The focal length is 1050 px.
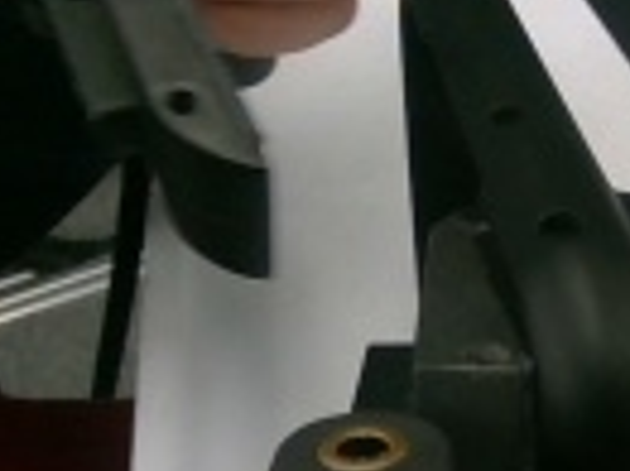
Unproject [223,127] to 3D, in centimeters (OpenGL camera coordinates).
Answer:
(-0.9, 1.1, -11.5)

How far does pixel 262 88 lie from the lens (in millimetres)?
424

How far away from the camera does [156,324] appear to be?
0.35m

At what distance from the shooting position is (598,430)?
0.241ft

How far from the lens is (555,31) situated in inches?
14.89

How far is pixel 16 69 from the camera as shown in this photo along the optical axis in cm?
28.7

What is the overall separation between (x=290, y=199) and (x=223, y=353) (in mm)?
65

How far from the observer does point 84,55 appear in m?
0.12

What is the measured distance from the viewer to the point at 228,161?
11.2cm

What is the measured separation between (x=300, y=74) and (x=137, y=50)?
308mm

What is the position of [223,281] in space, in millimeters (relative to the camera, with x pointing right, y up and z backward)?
(-28, -16, -357)

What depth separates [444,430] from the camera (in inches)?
2.90

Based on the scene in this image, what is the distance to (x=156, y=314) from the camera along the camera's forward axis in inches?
14.11

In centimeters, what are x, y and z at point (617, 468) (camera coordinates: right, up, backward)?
(2.2, -1.7, -7.4)
